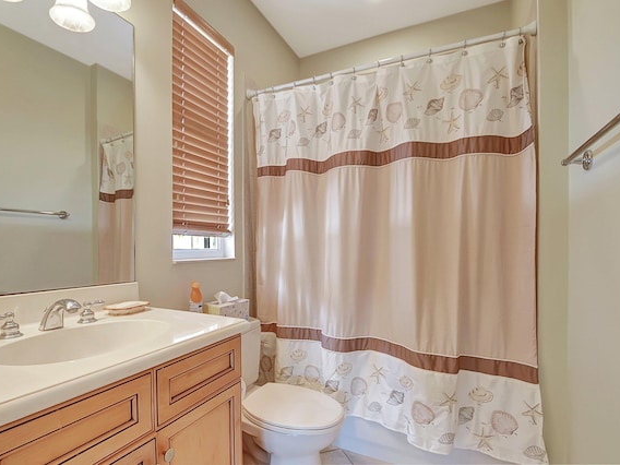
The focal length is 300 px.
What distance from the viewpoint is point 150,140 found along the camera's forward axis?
4.26ft

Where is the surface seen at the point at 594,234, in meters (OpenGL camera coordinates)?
(0.99, -0.01, -1.08)

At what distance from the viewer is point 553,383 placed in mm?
1325

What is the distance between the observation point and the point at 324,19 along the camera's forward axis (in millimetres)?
2089

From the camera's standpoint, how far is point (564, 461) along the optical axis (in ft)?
4.25

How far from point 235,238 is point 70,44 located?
1.14 meters

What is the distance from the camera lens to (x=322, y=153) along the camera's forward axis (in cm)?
177

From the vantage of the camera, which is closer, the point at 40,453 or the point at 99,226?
the point at 40,453

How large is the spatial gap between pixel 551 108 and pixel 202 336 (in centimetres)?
166

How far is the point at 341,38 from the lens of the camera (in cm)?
232

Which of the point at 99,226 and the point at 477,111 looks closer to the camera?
the point at 99,226

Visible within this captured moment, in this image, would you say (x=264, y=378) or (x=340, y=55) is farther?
(x=340, y=55)

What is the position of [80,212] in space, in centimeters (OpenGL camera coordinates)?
(-84, 7, -105)

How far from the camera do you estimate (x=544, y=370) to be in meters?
1.34

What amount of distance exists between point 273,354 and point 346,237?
0.87 meters

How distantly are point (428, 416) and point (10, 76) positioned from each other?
2.09 meters

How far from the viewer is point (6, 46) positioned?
2.90 ft

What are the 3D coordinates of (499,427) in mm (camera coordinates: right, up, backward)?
(861, -889, -1391)

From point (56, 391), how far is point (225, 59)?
1841 millimetres

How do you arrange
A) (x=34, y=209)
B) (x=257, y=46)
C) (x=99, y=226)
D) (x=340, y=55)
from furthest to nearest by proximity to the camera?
1. (x=340, y=55)
2. (x=257, y=46)
3. (x=99, y=226)
4. (x=34, y=209)

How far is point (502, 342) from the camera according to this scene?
1.40 meters

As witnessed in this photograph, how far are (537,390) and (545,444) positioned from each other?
0.27 m

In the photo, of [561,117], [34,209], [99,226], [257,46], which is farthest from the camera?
[257,46]
